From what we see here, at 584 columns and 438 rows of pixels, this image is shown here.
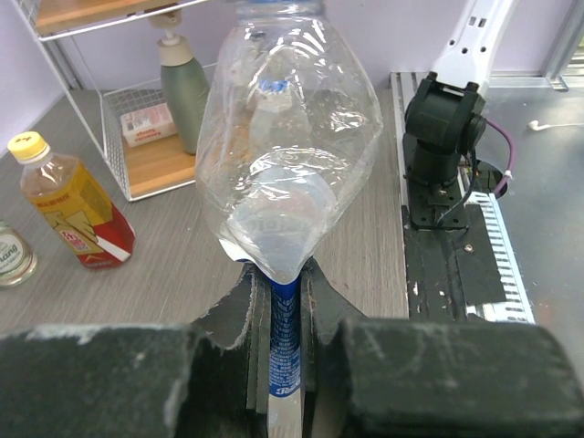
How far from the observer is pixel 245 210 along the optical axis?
0.101 metres

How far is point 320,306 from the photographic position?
0.091m

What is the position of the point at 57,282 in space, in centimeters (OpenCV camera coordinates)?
(-30.2, 7.9, 45.6)

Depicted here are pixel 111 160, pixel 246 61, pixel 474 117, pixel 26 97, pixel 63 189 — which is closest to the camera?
pixel 246 61

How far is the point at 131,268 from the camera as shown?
46.1 cm

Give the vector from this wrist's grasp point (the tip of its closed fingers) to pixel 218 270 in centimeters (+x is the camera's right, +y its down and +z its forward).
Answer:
(-9.0, 4.4, 30.0)

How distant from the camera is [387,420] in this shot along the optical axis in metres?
0.030

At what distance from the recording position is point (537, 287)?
399 mm

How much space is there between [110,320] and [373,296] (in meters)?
0.306

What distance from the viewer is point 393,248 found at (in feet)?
1.477

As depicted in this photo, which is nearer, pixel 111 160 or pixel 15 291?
pixel 15 291

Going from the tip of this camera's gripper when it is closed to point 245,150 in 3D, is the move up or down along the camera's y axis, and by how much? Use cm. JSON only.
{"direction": "up", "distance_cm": 3.8}

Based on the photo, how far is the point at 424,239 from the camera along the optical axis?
17.91 inches

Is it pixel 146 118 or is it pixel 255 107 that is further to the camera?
pixel 146 118

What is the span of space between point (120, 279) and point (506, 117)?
0.653m

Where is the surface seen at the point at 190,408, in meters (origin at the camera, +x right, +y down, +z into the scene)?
(-0.011, 0.019, 0.037)

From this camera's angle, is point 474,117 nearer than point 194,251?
Yes

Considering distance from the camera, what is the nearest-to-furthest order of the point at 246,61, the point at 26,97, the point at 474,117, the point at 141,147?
1. the point at 246,61
2. the point at 474,117
3. the point at 141,147
4. the point at 26,97

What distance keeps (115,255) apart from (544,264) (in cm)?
52.0

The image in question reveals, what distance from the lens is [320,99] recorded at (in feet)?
0.324

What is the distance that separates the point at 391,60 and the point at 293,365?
715 mm

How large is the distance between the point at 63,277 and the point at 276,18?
0.485 meters

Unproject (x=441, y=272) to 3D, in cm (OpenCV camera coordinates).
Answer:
(17.6, 6.1, 42.3)

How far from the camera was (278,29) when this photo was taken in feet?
0.314

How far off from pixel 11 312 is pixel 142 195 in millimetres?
219

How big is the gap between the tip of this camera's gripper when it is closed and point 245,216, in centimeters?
5.2

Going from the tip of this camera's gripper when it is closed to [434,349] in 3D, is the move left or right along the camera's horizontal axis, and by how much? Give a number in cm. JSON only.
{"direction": "right", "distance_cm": 1.6}
